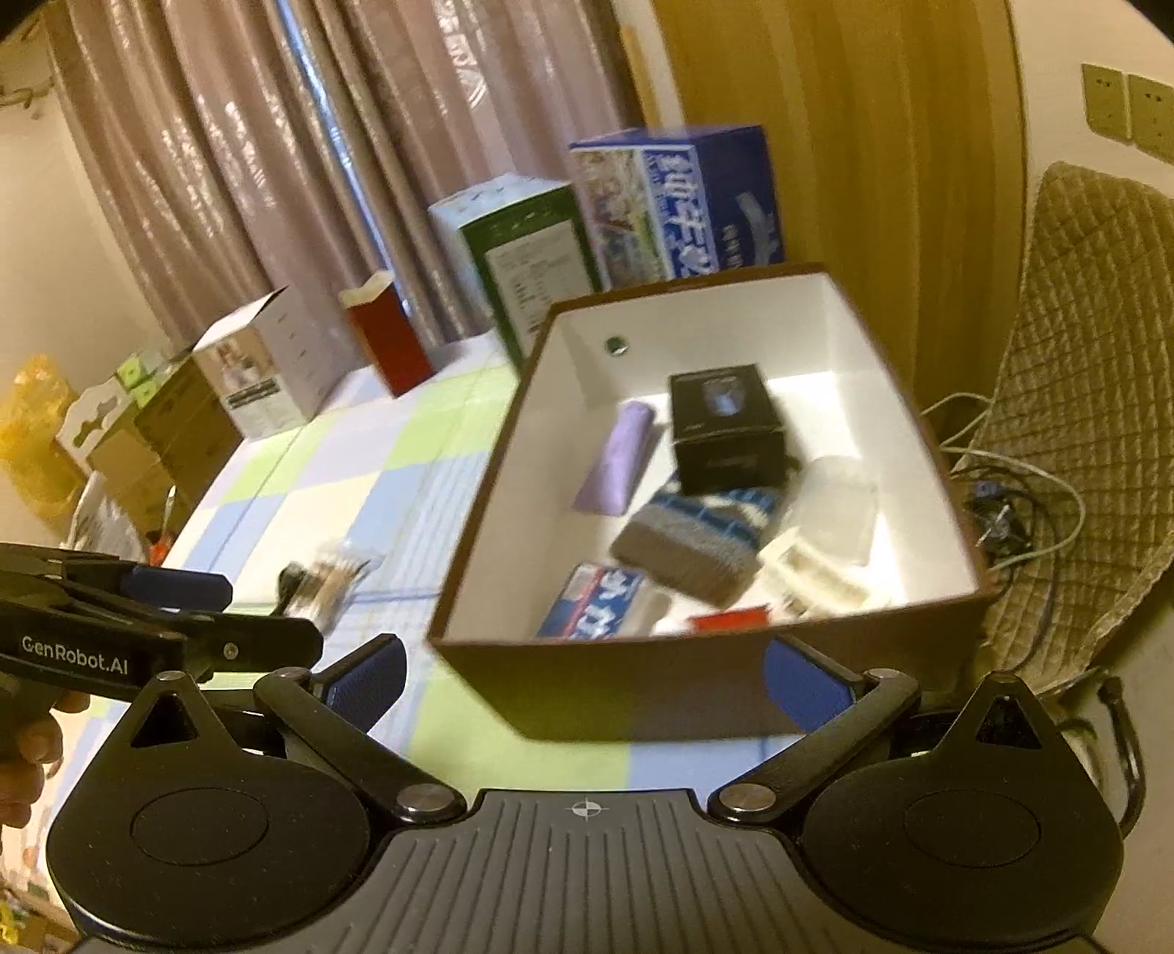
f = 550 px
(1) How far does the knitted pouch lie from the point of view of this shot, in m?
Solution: 0.356 m
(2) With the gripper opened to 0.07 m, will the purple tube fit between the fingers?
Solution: yes
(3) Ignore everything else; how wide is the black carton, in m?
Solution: 0.077 m
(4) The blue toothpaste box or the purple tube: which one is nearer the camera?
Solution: the blue toothpaste box
